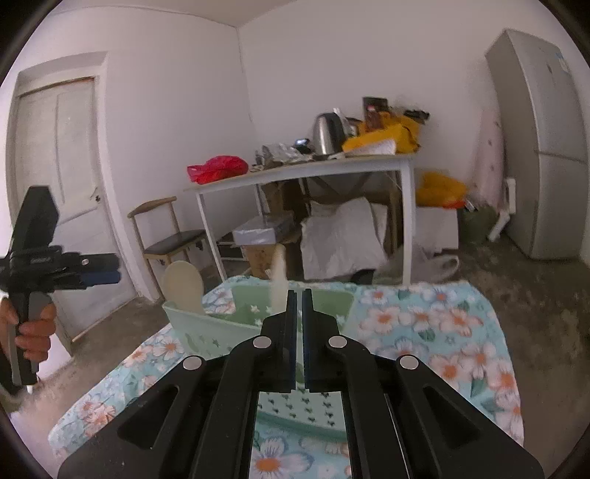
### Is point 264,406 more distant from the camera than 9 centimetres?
Yes

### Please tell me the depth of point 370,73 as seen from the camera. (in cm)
150 centimetres

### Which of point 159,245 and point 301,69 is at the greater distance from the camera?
Point 301,69

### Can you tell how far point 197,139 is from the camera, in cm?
172 centimetres

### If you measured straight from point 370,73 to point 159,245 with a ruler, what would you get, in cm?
216 centimetres

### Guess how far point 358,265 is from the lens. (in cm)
139 centimetres

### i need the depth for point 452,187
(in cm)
144 centimetres

